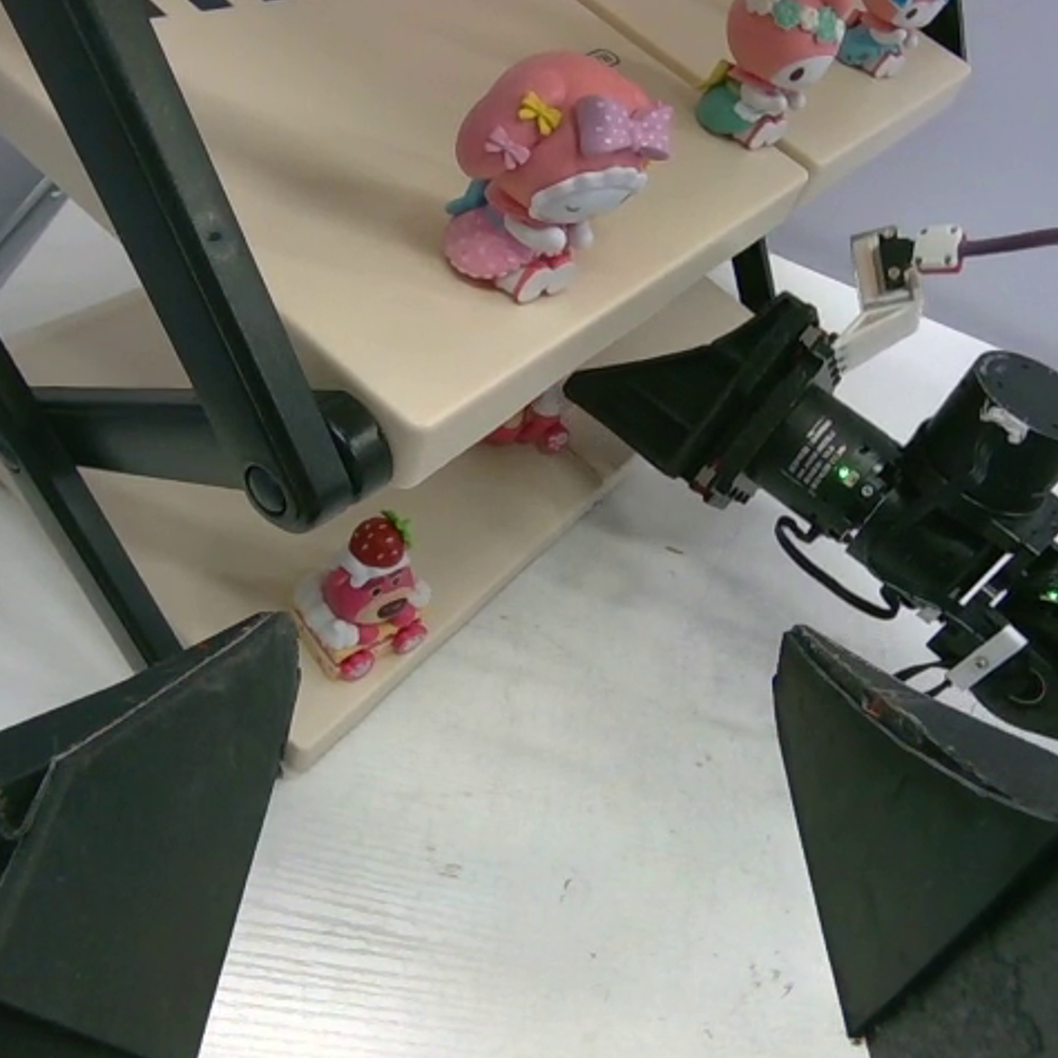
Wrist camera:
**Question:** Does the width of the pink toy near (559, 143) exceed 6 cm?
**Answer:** no

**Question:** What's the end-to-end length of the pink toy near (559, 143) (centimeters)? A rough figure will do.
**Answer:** around 6 cm

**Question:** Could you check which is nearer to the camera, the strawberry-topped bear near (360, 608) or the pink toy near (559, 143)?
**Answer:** the pink toy

